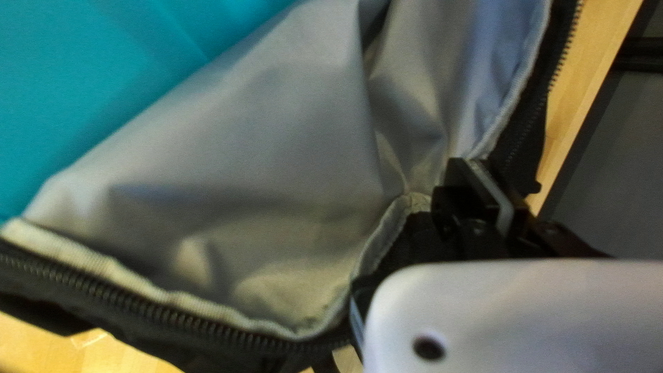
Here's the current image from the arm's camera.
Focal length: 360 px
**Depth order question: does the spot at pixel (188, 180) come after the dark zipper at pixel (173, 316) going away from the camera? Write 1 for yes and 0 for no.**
1

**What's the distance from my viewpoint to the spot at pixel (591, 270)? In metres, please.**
0.086 metres

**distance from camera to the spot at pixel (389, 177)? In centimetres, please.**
17.9 centimetres

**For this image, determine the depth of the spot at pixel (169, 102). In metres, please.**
0.140 metres

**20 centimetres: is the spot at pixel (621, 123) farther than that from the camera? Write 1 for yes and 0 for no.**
1

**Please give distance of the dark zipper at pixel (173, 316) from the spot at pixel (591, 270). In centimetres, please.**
11.8 centimetres

